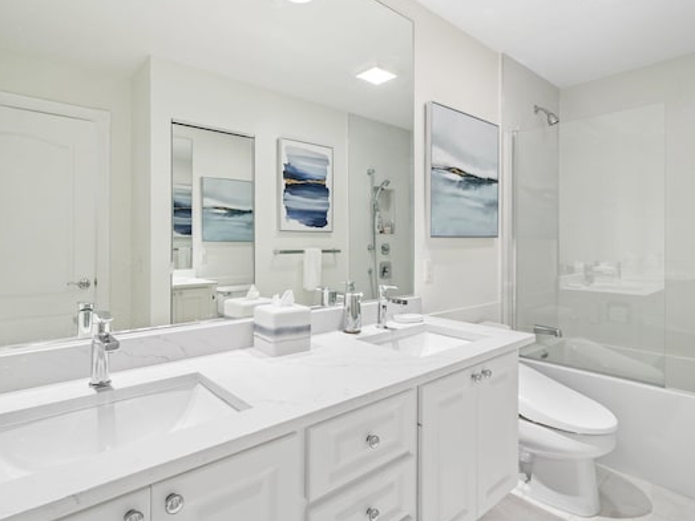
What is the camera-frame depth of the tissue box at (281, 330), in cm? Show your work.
Edge pixels: (253, 330), (311, 330)
Real span across the view ≈ 18.2 cm
Apparent span = 311 − 253 = 58 px
Focal length ≈ 400 px
Depth = focal length × real span ÷ apparent span = 400 × 18.2 ÷ 58 = 125.5 cm
